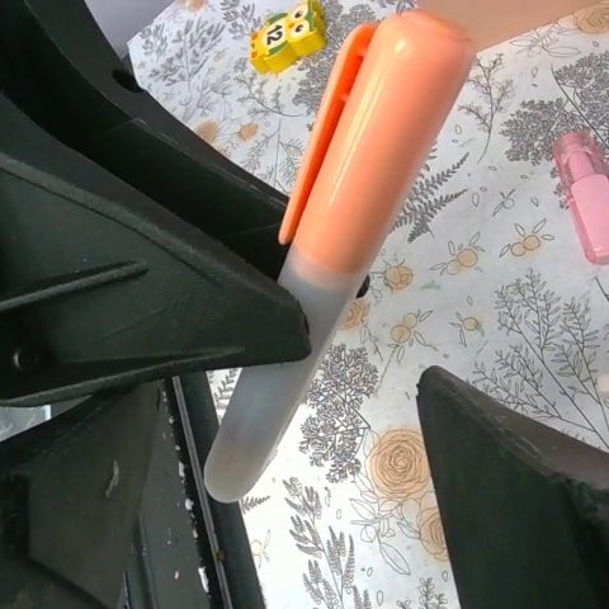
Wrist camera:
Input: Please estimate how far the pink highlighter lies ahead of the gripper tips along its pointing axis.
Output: 5.2 inches
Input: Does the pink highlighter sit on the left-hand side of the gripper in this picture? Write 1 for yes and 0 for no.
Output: 0
